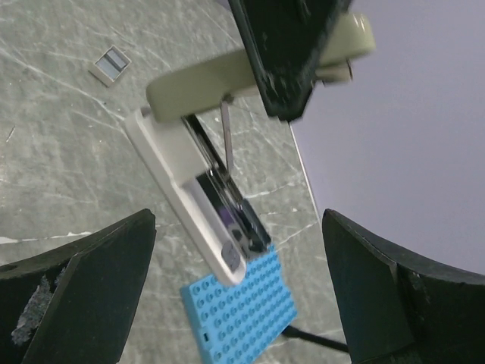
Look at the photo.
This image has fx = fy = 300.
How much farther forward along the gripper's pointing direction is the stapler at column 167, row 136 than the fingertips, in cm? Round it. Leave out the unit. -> 3
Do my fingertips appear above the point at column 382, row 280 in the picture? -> Yes.
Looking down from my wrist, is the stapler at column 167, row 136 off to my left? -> Yes.
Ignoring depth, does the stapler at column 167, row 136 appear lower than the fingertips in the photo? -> No.
